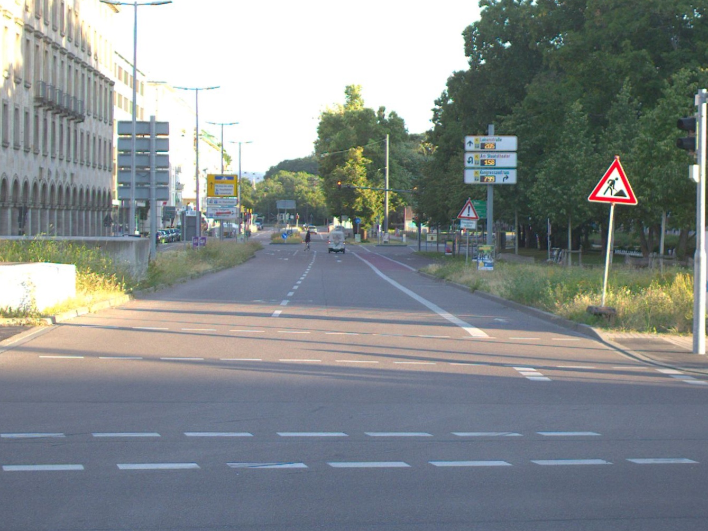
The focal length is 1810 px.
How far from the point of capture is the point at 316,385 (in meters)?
19.4

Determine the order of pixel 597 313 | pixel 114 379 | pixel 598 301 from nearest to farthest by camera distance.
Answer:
pixel 114 379
pixel 597 313
pixel 598 301

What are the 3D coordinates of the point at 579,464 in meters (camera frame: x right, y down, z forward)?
(1.61, 1.41, 12.94)

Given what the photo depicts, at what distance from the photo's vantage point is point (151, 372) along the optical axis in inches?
804

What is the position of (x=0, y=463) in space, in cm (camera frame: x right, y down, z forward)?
(-242, 135, 1243)

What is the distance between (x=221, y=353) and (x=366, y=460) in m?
10.4

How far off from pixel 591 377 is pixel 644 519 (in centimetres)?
1190

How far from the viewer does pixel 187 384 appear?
19.1 meters

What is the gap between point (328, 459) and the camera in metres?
12.9

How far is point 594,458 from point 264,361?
9.76 meters

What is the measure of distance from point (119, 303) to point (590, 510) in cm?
2411

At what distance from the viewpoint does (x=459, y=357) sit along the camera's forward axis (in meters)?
24.0

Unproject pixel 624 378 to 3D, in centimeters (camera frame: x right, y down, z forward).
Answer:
(330, 137, 2217)

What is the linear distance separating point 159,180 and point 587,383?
44053 mm

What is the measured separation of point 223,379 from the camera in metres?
19.9

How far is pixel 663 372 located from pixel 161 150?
1673 inches

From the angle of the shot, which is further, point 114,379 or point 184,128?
point 184,128

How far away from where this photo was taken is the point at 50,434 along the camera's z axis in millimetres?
14351

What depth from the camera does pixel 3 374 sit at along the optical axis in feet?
64.1

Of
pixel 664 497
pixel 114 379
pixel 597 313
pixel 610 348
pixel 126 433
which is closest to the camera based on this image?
pixel 664 497

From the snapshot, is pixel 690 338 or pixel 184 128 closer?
pixel 690 338

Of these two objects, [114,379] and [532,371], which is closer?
[114,379]

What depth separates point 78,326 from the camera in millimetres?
26821
